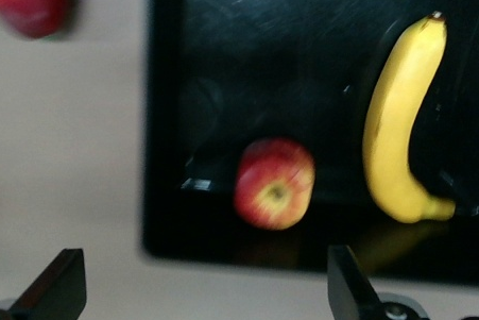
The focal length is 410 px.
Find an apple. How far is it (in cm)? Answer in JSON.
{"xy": [275, 175], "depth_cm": 32.8}
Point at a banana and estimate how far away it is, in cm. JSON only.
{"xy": [409, 69], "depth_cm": 32.8}
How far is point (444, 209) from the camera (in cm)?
38.1
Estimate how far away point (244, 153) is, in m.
0.36
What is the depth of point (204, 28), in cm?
35.5
